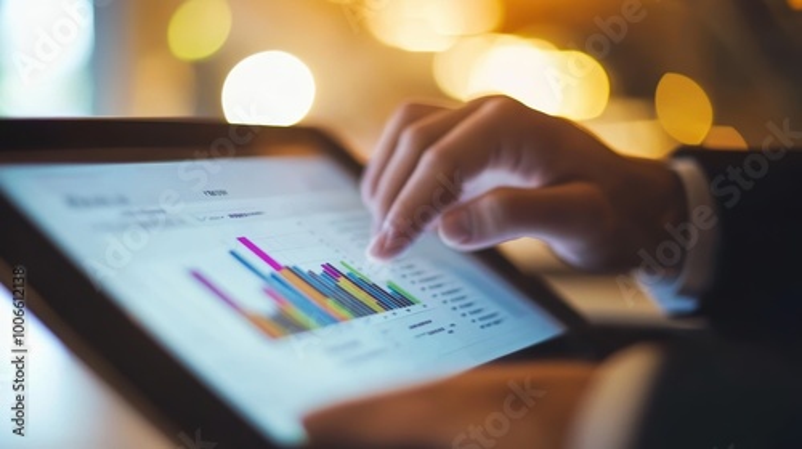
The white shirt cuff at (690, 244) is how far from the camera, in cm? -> 60.7
